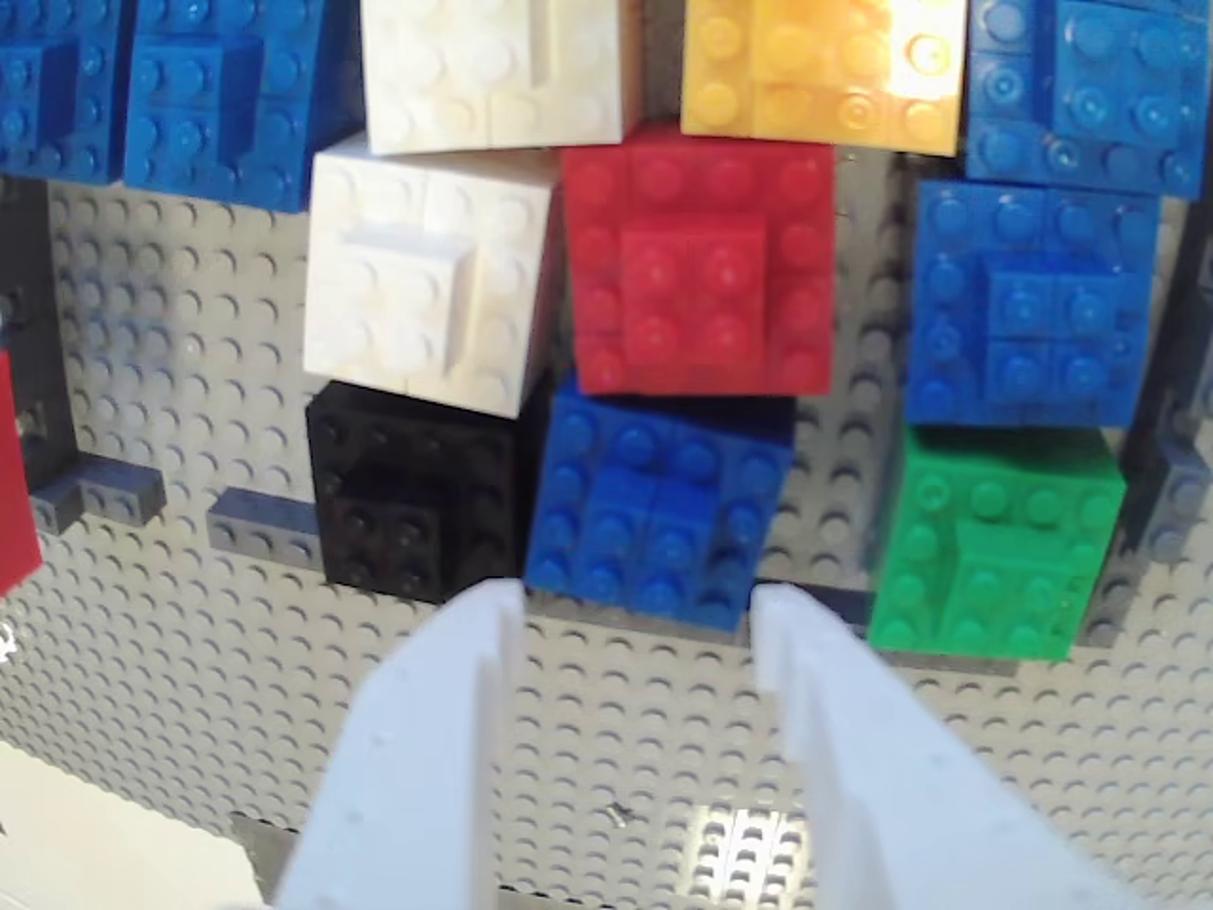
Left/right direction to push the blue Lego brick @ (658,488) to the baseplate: left.
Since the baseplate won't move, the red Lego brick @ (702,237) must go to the left in the image to meet it.
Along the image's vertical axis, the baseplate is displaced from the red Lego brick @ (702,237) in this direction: down.
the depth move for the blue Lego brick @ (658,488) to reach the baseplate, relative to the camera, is farther
